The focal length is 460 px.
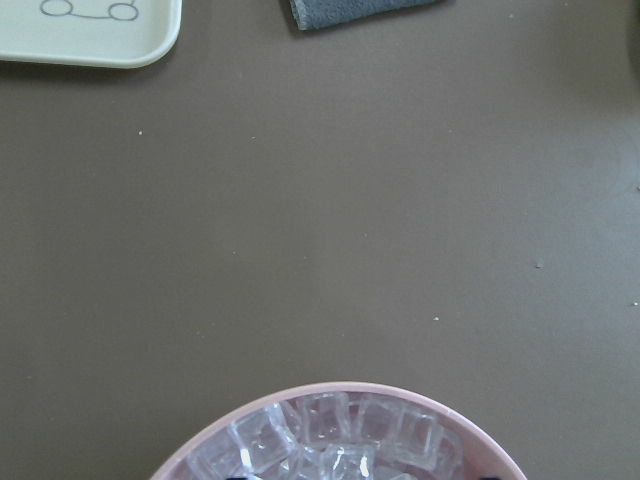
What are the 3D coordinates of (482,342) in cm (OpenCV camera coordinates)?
(10.5, 6.8, 30.2)

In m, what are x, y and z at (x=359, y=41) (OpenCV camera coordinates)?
(0.026, -0.134, 0.314)

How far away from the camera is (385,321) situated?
0.968ft

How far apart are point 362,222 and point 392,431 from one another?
131 mm

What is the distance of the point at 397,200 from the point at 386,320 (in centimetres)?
7.9

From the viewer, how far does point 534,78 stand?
329mm

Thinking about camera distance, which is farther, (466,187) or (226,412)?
(466,187)

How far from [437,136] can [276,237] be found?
129 millimetres

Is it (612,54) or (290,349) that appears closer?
(290,349)

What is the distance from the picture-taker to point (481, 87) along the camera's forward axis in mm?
322

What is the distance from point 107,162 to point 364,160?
161 millimetres

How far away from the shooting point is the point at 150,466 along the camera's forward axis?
0.876 ft

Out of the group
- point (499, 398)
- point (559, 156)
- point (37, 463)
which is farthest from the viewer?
point (559, 156)

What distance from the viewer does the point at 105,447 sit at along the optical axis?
0.27m

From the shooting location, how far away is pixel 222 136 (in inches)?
11.58

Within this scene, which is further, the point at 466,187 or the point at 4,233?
the point at 466,187

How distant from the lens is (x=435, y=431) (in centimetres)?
21.5

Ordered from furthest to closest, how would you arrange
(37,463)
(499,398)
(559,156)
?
1. (559,156)
2. (499,398)
3. (37,463)

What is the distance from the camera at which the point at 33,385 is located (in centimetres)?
26.4

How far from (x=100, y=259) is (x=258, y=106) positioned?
0.14 meters

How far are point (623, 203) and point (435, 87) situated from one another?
0.16 m

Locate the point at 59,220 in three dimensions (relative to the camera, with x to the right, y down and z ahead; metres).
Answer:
(-0.156, -0.011, 0.275)

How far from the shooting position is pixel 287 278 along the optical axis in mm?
290
